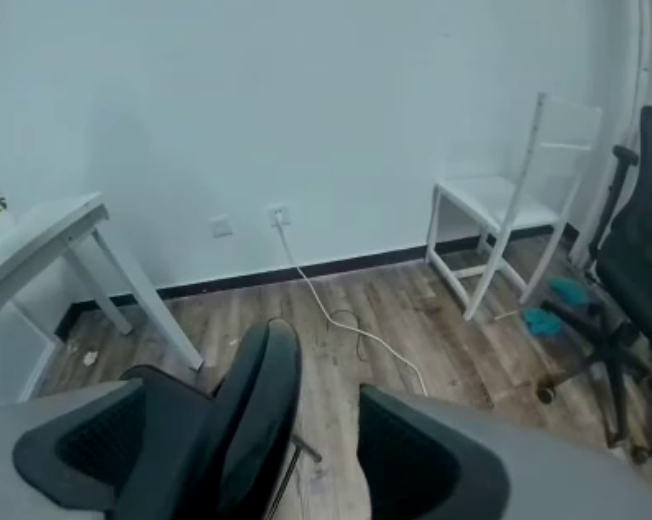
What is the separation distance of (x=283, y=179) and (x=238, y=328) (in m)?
0.672

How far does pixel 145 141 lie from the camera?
700 mm

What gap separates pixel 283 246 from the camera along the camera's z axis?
3.715ft

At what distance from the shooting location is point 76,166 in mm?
640

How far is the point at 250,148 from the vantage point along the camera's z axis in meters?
0.840

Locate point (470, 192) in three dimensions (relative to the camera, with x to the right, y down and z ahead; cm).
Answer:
(60.5, -27.1, 100.5)

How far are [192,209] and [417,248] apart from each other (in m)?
1.098

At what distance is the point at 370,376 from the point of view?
2.875 ft

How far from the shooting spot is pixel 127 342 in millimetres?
928

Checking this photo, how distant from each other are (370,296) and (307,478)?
0.779 metres

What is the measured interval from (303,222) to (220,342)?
639mm

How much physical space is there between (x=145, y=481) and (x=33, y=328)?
4.323 feet

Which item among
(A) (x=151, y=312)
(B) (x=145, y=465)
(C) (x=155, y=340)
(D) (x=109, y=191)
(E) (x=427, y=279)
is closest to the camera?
(B) (x=145, y=465)

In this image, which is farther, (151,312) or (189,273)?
(189,273)

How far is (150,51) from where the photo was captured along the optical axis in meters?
0.534

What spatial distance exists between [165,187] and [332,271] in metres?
0.868

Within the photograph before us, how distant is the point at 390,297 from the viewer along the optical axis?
1163 mm

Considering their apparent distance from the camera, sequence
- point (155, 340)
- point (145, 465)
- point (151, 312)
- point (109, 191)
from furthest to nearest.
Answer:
point (155, 340) > point (109, 191) > point (151, 312) > point (145, 465)

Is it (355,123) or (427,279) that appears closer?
(355,123)

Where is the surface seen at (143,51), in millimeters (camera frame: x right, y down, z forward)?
(-539, -713, 525)

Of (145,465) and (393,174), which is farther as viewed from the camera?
(393,174)

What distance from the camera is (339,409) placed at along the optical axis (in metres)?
0.782

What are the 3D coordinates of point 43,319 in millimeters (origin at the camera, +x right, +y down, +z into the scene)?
(-1536, 342, 781)
